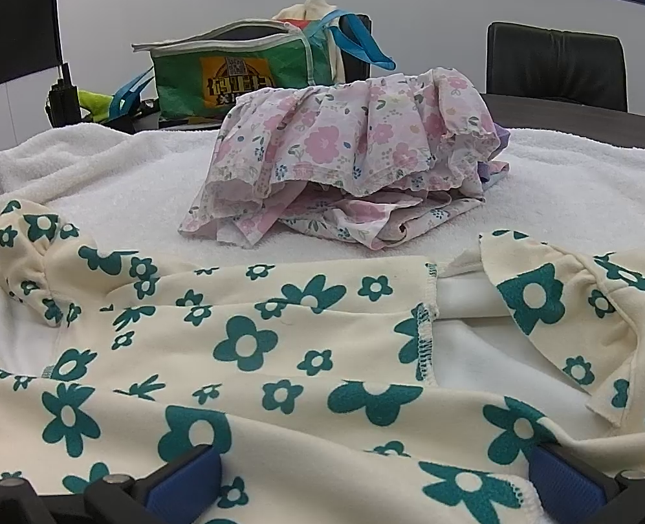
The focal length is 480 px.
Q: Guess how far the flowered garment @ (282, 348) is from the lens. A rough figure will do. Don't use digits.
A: Twenty centimetres.
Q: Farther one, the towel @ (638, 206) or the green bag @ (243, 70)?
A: The green bag.
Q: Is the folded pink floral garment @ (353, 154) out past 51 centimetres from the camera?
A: No.
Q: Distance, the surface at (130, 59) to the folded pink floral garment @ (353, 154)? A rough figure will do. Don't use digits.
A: Two hundred ninety-five centimetres.
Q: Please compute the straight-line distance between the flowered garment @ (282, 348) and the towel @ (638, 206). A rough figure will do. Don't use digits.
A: Thirty-two centimetres.
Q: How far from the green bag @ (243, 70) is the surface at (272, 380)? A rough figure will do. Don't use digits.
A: Sixty-one centimetres.
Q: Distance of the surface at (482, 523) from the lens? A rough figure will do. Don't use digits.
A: Ten centimetres.
